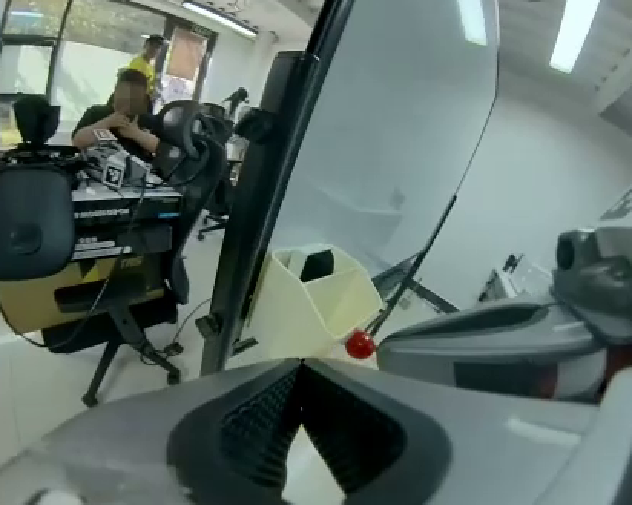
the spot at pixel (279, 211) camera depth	0.202 m
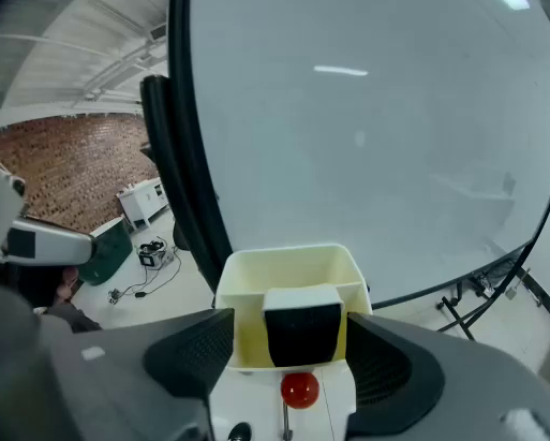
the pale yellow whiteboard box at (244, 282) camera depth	0.165 m
